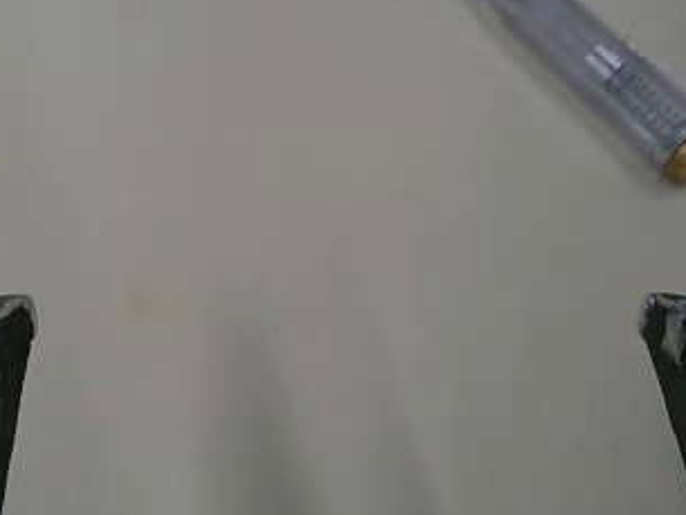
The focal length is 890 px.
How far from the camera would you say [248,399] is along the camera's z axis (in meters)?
0.171

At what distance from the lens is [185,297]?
0.178m

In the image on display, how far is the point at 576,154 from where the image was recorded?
0.179 metres

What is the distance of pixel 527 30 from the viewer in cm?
18.4

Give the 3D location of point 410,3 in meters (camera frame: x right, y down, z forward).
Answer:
(0.014, -0.055, 0.193)

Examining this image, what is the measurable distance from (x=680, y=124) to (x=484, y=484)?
7.8 cm

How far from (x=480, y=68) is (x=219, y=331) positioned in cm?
7.7

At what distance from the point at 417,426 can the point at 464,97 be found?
68 millimetres

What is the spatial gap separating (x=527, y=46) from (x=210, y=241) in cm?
7.7

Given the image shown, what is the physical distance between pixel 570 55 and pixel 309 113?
5.4 cm

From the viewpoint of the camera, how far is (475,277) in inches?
6.86

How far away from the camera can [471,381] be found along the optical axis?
169mm

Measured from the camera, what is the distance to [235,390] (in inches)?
6.77

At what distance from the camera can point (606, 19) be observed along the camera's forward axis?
187mm

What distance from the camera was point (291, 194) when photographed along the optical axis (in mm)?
183

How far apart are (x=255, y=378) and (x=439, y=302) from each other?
0.039 metres

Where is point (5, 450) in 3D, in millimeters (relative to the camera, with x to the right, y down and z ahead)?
(-35, 20, 90)

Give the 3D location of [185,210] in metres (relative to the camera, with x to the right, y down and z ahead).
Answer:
(-0.033, -0.010, 0.184)
